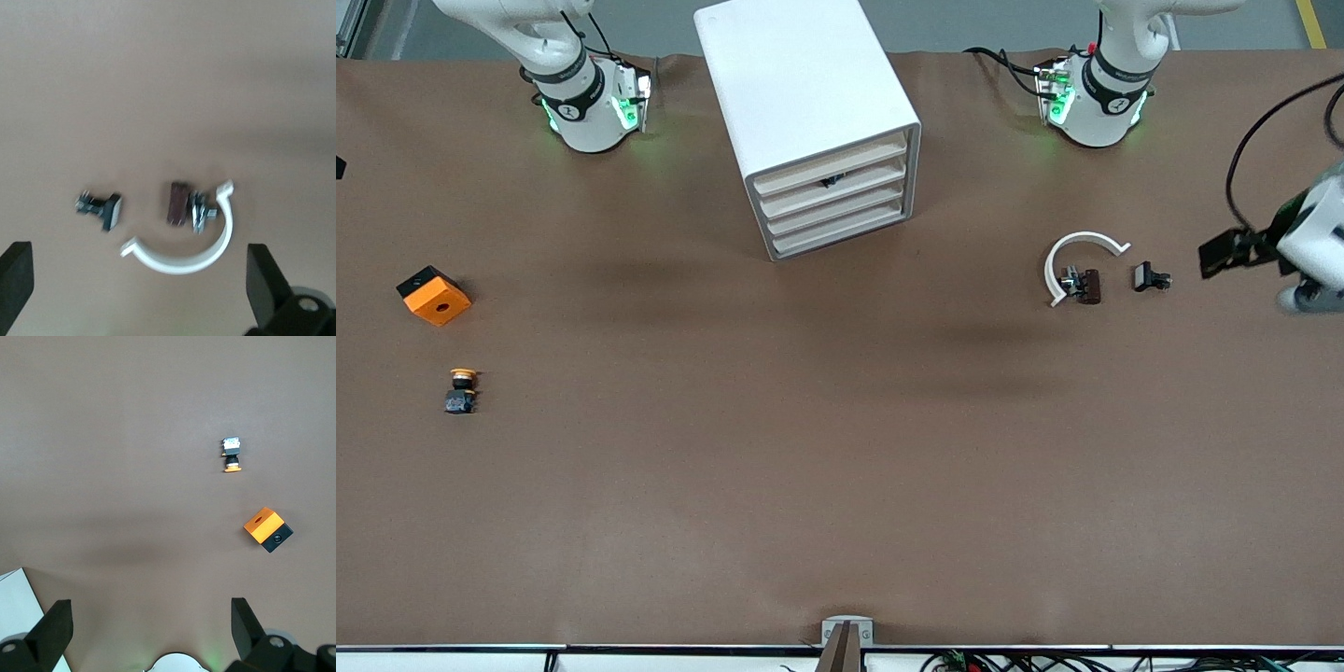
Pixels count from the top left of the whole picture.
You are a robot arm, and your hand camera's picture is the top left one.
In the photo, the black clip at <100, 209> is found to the left of the gripper.
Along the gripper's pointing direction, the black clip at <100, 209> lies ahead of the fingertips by 36.9 cm.
